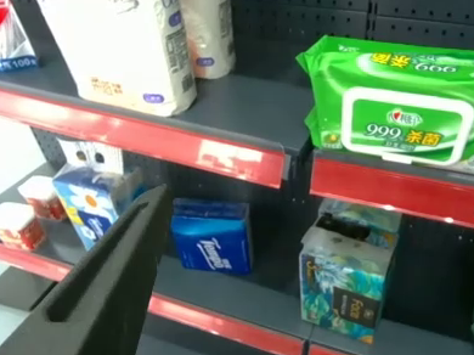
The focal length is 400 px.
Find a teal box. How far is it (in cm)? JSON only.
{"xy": [344, 265], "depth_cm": 57.9}
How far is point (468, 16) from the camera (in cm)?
55.3
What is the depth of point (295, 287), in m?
0.783
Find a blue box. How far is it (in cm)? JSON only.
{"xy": [209, 224], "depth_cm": 72.3}
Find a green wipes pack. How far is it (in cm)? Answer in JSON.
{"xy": [421, 105], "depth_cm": 34.7}
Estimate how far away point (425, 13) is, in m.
0.569
